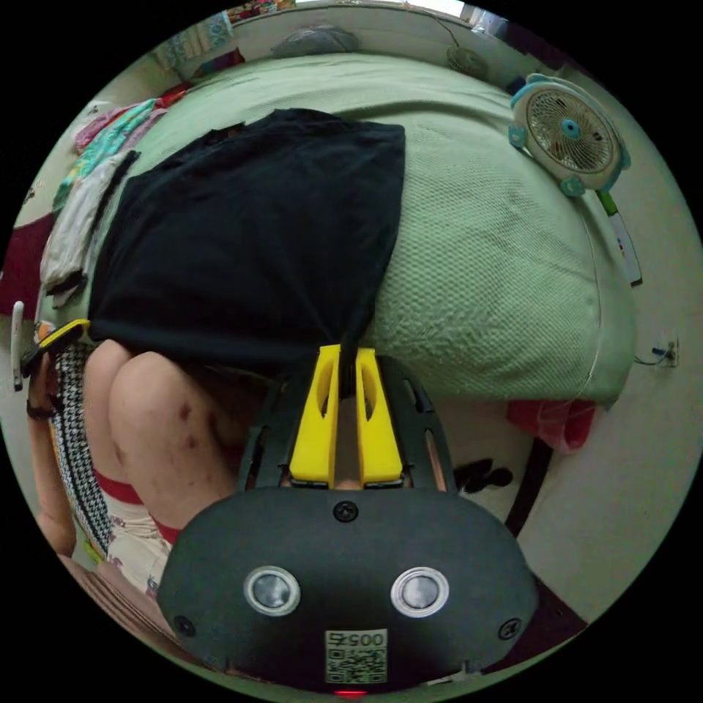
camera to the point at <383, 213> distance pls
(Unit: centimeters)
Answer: 17.5 cm.
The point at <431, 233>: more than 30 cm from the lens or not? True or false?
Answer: False.
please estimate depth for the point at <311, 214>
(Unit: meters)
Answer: 0.173 m.
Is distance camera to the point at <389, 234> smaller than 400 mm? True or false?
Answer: True.
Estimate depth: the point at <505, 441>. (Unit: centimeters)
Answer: 66.4 cm.
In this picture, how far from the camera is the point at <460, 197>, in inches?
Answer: 7.2 in.
